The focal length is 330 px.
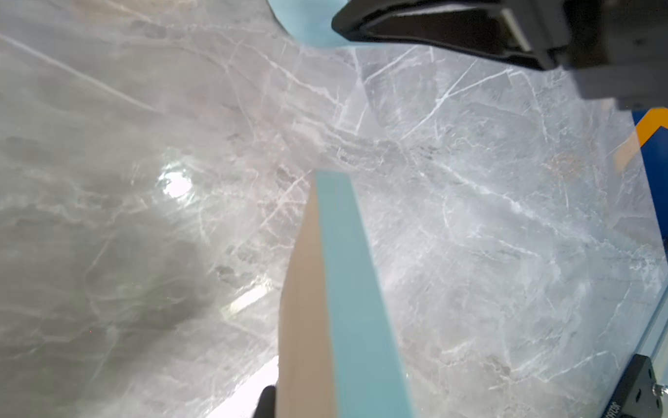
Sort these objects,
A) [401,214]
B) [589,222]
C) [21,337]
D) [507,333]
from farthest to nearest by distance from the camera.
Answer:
[589,222] > [507,333] > [401,214] > [21,337]

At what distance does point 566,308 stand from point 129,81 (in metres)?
0.356

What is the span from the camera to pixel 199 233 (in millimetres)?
133

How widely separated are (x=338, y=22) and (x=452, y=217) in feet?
0.464

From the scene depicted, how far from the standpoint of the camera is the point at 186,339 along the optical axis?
12.7cm

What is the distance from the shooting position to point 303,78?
0.554ft

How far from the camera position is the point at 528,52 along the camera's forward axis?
12.0cm

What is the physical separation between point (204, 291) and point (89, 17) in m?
0.109

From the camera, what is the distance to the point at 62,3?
11.0 centimetres

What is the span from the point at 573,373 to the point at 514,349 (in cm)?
9.3

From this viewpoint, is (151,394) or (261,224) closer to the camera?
(151,394)

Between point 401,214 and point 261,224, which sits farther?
point 401,214

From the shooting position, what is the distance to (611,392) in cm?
34.5

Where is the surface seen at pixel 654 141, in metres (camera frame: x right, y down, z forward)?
(0.410, -0.081, 0.484)

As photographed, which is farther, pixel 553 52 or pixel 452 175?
pixel 452 175

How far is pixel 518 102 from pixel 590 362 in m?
0.228

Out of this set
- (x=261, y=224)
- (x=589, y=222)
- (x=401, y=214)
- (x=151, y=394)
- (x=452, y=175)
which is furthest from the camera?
(x=589, y=222)

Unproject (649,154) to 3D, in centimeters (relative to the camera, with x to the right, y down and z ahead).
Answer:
(41.2, -6.6, 49.3)

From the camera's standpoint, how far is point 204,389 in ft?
0.425

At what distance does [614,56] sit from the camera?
0.078 metres

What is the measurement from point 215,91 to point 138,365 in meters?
0.111

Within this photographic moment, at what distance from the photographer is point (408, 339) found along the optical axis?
19.9 cm

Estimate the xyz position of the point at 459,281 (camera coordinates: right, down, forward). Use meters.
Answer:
(0.081, 0.045, 0.228)
